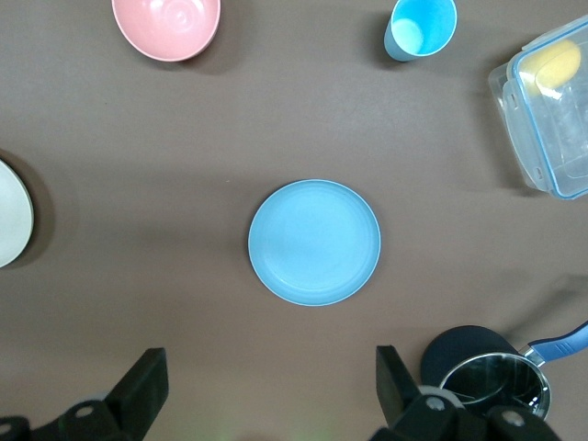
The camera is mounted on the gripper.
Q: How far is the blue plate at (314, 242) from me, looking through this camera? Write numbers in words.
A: Fifty-five centimetres.
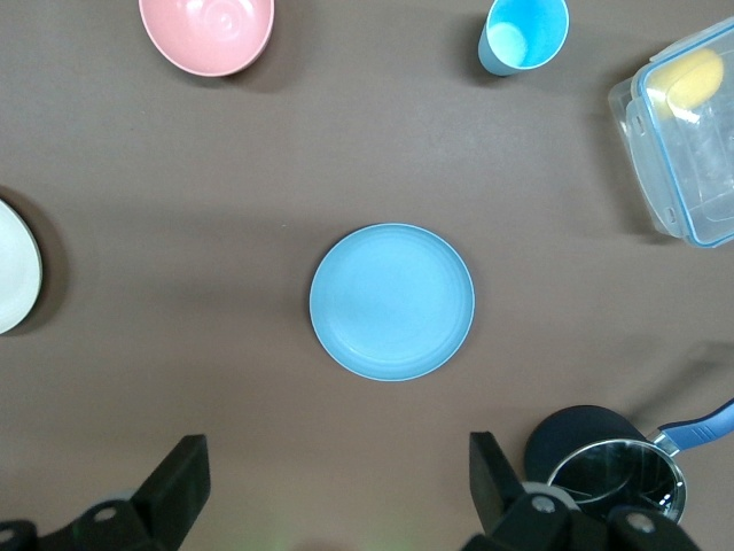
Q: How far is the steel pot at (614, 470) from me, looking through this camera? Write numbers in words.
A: Fifty-three centimetres.
